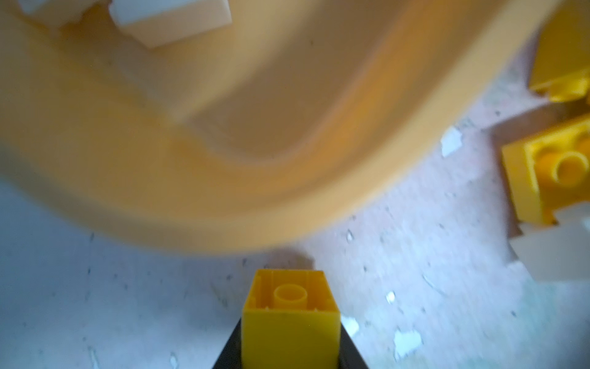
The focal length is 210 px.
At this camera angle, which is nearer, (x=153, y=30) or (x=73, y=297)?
(x=153, y=30)

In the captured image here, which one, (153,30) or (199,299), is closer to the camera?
(153,30)

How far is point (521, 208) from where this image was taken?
0.297 feet

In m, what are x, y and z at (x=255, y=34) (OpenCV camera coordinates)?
(-0.014, -0.064, 0.087)

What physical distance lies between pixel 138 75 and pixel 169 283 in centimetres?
9.1

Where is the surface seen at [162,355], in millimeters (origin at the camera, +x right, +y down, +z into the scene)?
(-66, 77, 109)

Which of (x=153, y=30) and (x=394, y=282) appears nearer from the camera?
(x=153, y=30)

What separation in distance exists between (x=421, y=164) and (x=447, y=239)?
3.6cm

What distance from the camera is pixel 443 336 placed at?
10.4 cm

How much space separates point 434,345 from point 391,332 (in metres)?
0.023

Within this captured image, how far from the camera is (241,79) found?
0.089m

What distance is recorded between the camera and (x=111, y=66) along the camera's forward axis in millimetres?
89

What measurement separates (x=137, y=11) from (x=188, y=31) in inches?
0.67

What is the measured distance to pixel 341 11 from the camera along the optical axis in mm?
85

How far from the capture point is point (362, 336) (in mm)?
105

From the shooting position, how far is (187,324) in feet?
0.350

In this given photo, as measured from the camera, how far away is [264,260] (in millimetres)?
101

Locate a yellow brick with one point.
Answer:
[288,316]
